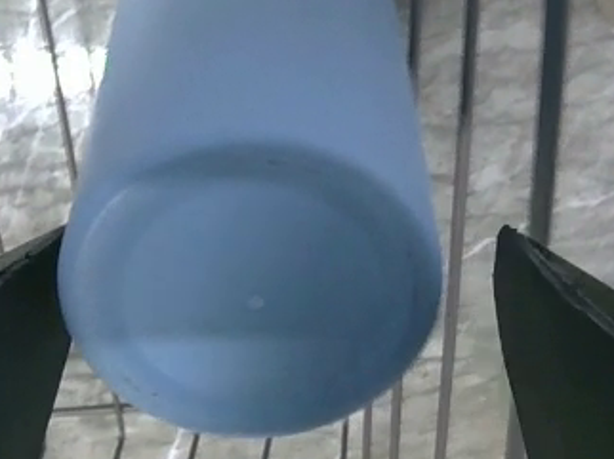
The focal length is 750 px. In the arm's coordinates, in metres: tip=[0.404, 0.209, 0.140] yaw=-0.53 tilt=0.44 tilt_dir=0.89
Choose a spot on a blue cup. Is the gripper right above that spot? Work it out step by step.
Blue cup: at (250, 256)
Going straight down, the gripper lands at: (283, 248)
Error right in the picture ~ -0.006 m
Error up in the picture ~ 0.020 m
Picture right, in the arm's axes = (cos(yaw), sin(yaw)) = (cos(-0.53), sin(-0.53)) = (0.863, -0.506)
Picture up, in the arm's axes = (-sin(yaw), cos(yaw)) = (0.506, 0.863)
Move = error right * picture right + error up * picture up = -0.006 * (0.863, -0.506) + 0.020 * (0.506, 0.863) = (0.005, 0.020) m
Goal = tip + move = (0.404, 0.209) + (0.005, 0.020) = (0.409, 0.229) m
Distance to move = sqrt(0.005**2 + 0.020**2) = 0.021 m
Lined up (within 0.02 m)? 0.021 >= 0.02, so no
